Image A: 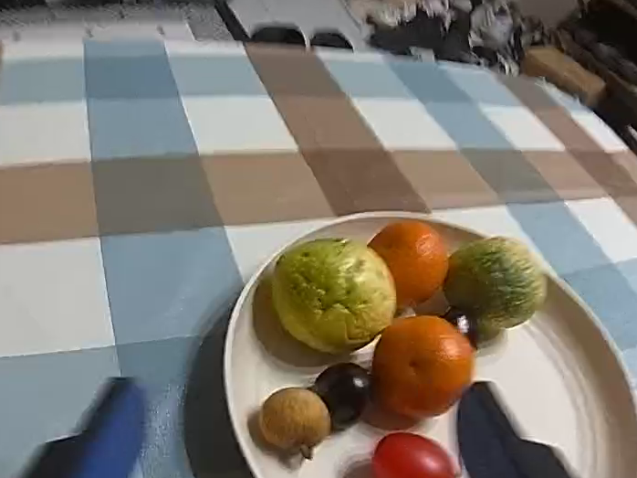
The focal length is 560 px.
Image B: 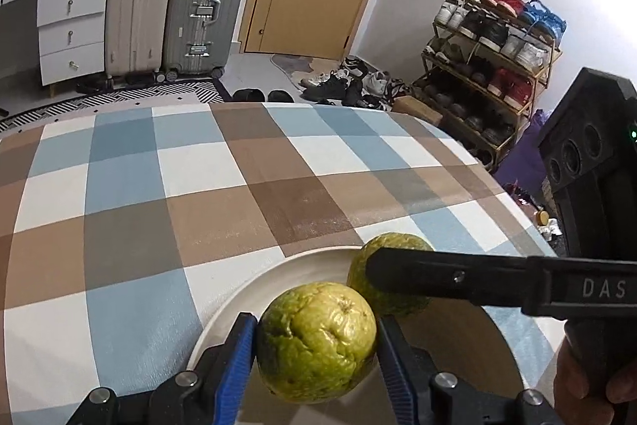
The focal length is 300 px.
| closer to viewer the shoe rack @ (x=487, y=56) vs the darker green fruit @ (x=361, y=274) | The darker green fruit. |
